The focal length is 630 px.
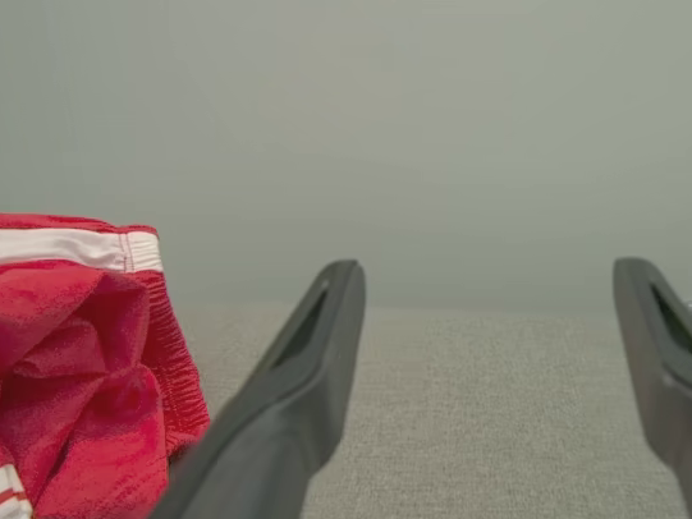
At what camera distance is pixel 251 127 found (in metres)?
0.698

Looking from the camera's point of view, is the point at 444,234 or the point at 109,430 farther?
the point at 444,234

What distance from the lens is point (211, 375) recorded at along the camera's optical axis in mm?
401

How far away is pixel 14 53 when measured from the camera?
708 mm

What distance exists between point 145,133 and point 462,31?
0.350 meters

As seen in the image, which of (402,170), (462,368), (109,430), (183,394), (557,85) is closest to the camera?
(109,430)

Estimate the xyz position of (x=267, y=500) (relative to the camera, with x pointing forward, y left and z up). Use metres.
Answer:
(0.074, 0.008, -0.026)

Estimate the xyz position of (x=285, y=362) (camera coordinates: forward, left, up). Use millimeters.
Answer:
(88, 7, -14)

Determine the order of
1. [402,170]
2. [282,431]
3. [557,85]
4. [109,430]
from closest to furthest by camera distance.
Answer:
[282,431], [109,430], [557,85], [402,170]

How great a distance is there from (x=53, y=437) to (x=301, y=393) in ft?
0.751

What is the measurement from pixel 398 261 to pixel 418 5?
0.281 metres

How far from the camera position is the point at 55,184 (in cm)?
76.3

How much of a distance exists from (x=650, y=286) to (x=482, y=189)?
60.9cm

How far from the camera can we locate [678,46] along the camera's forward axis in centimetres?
58.0

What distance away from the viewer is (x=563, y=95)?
2.043 feet

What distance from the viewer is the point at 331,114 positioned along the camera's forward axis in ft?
2.218

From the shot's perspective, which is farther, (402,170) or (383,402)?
(402,170)

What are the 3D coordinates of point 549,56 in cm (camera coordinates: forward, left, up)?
(61.0, -20.5, 21.0)

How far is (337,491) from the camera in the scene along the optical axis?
298mm

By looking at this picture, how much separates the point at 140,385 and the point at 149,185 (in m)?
0.466

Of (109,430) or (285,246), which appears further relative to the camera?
(285,246)

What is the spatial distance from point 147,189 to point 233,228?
3.82 inches

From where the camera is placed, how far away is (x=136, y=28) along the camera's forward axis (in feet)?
2.216
